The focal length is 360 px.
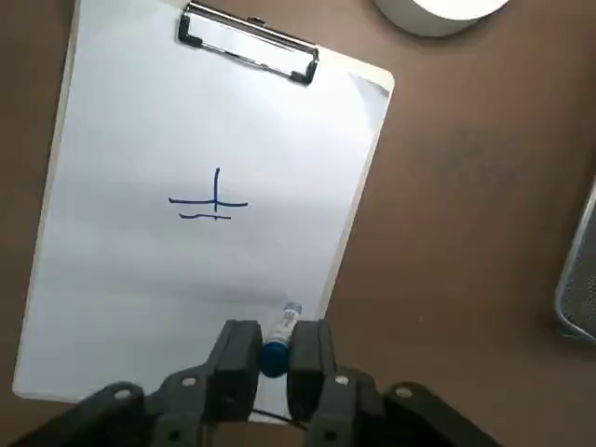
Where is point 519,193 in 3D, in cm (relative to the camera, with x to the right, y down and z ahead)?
(19.3, -3.0, 31.6)

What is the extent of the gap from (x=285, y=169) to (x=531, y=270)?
25.2cm

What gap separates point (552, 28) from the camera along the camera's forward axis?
291mm

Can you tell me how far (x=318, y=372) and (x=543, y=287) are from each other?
325 millimetres

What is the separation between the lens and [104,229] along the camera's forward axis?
258 mm

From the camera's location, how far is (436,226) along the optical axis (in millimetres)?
308

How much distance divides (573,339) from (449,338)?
0.142 m

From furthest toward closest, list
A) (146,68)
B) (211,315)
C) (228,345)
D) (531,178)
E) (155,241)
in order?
(531,178), (211,315), (155,241), (146,68), (228,345)

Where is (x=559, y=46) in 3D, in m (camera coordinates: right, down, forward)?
(0.213, -0.150, 0.295)

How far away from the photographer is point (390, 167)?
0.289 m

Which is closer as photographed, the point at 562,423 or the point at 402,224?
the point at 402,224

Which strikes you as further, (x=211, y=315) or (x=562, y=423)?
(x=562, y=423)

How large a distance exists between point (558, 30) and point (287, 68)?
0.228m

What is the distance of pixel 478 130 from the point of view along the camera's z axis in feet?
0.974

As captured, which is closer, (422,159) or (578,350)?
(422,159)

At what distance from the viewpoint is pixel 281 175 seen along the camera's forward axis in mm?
273

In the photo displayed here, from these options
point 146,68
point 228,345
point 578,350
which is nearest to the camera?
point 228,345

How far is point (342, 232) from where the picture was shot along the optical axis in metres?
0.292

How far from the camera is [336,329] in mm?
311

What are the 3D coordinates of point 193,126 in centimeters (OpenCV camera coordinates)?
(-7.6, -7.2, 25.4)

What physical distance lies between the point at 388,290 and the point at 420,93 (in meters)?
0.163

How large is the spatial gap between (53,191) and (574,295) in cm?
40.0

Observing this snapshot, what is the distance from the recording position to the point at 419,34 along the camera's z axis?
0.270 meters
